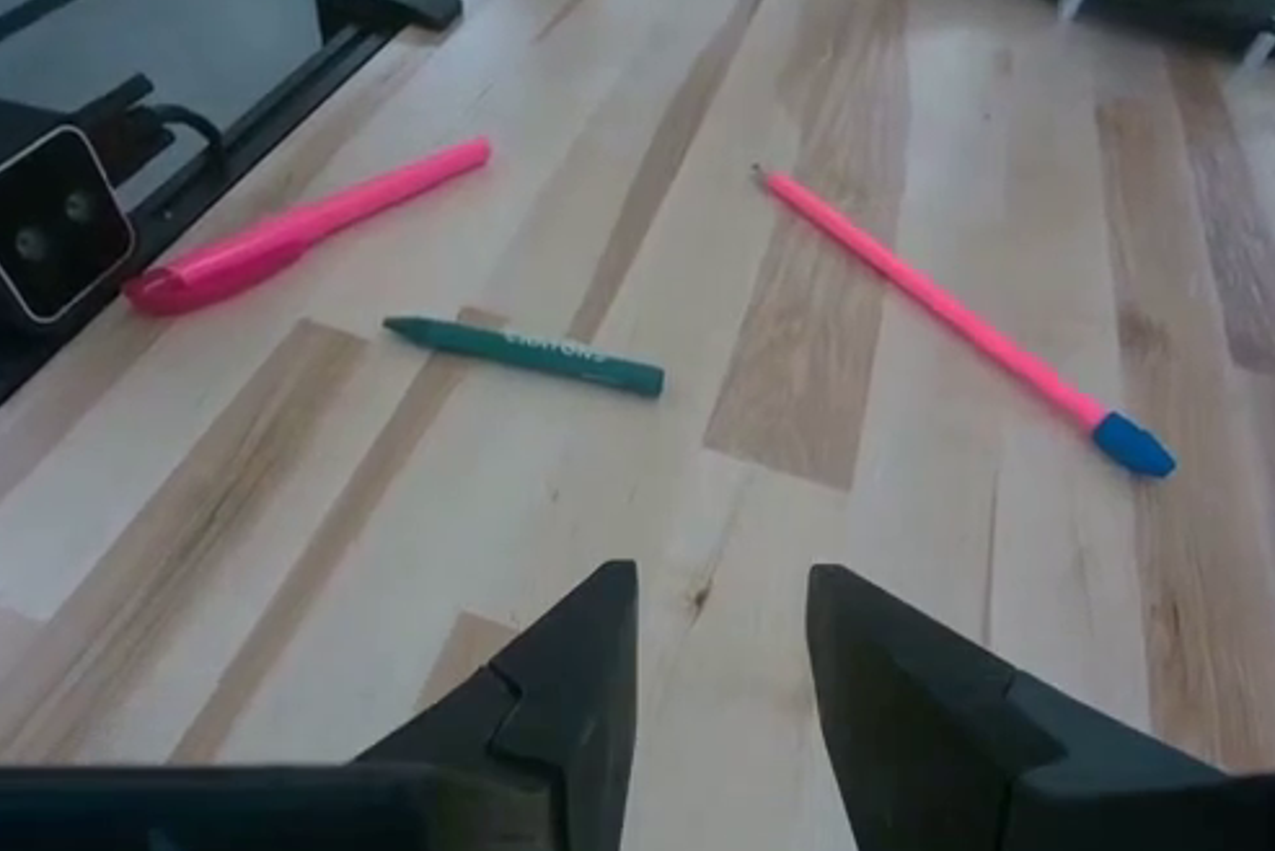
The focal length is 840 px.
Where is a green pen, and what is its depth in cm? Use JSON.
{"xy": [549, 355], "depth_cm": 26.1}
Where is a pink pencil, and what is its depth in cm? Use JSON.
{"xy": [1123, 441], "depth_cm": 26.9}
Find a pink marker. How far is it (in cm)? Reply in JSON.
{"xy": [221, 267], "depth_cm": 25.9}
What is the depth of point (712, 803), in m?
0.19
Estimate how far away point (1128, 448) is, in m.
0.27
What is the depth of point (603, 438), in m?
0.25
